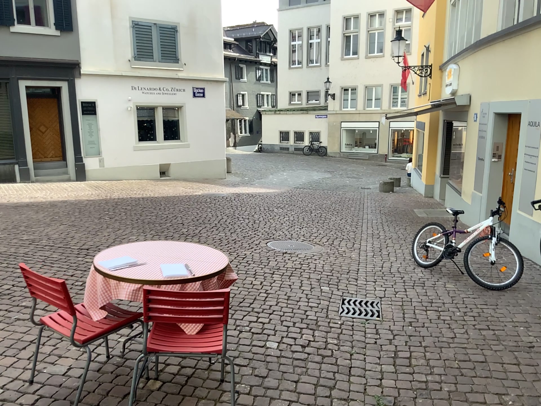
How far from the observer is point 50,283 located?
2.38 m

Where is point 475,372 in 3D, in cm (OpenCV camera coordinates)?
(140, 113, 302)

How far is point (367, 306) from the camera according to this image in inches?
168

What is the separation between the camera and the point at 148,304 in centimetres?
222

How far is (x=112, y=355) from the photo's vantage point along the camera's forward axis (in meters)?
3.05

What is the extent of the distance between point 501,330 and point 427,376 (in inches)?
46.5

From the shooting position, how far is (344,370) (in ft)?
9.93

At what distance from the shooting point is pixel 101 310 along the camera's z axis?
98.9 inches

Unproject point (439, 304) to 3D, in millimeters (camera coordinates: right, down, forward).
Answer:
(1677, 978, 4352)

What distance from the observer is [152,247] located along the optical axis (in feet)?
9.75

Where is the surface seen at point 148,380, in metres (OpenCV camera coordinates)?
(-0.72, 1.07, 2.73)

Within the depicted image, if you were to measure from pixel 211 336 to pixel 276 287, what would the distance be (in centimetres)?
244

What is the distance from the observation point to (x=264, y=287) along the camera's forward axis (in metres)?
4.70

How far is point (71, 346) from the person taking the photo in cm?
309
